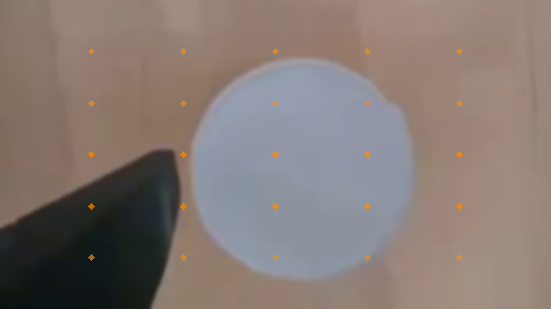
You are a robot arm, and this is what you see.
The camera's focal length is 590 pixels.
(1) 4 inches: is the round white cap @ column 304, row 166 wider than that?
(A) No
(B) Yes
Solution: A
